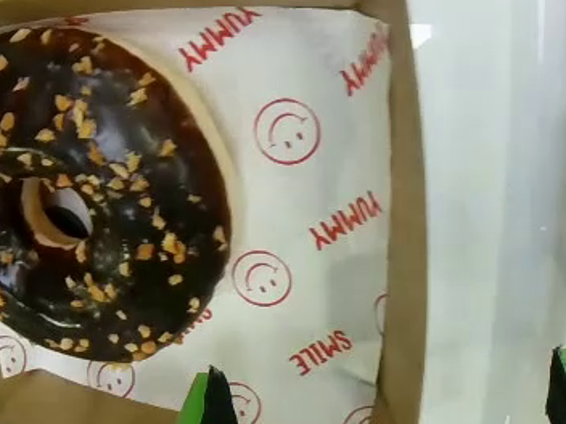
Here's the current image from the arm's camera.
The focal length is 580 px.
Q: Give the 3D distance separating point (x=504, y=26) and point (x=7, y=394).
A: Estimated: 7.7 in.
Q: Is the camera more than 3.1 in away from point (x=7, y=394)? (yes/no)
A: Yes.
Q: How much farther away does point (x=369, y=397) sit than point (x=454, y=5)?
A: It's 1.6 in farther away.
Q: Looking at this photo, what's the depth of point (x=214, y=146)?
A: The depth is 5.4 in.
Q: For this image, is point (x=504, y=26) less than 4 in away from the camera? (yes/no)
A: No.
